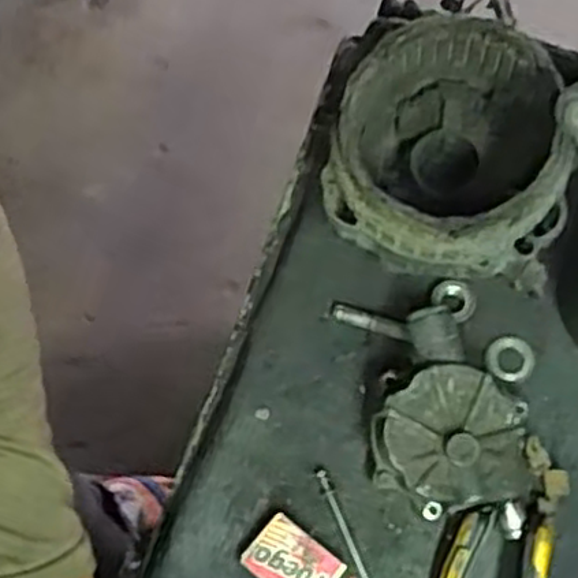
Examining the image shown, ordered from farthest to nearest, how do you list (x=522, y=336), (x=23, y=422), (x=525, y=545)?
(x=522, y=336), (x=525, y=545), (x=23, y=422)

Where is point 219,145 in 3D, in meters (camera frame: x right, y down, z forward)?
(-0.116, -0.239, 1.581)

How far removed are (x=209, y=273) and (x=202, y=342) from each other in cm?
11.8

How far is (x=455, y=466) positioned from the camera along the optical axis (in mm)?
507

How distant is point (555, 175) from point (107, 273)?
111.6cm

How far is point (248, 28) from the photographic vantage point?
5.326 ft

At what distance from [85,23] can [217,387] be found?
3.851 feet

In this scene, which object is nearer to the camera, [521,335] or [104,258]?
[521,335]

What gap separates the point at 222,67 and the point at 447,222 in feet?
3.829

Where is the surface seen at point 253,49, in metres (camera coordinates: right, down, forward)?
(-0.059, -0.401, 1.605)

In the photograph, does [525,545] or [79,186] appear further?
[79,186]

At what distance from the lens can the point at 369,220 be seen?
20.42 inches

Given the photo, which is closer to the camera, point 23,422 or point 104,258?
point 23,422

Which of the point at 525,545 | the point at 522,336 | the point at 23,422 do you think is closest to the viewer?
the point at 23,422

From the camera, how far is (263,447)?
1.861 ft

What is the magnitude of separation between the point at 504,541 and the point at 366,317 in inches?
6.34

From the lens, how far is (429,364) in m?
0.530

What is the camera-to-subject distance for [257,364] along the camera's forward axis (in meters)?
0.584

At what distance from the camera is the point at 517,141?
0.556m

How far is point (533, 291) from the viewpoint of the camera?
1.950 feet

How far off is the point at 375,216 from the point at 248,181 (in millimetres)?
1074

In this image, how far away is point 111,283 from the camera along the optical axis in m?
1.517

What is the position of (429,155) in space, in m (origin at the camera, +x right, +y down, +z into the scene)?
(0.090, -0.084, 0.594)
